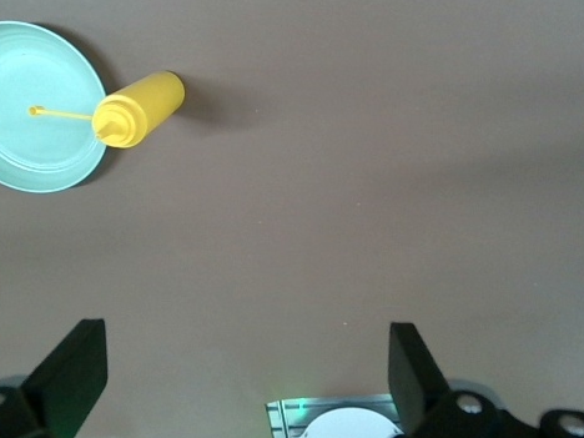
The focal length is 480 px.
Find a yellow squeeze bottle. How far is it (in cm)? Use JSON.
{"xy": [124, 117], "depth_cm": 39.9}
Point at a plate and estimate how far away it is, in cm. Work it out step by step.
Location: (4, 68)
Edge pixels: (21, 23), (21, 190)
Size in pixels = 190 - 23 = 167 px
Physical size ≈ 19.5 cm
Distance from the camera = focal length * physical size / size in pixels = 480 * 19.5 / 167 = 56.0 cm
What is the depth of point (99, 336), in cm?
14.6
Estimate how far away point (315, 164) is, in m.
0.557
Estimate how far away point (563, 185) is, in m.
0.541
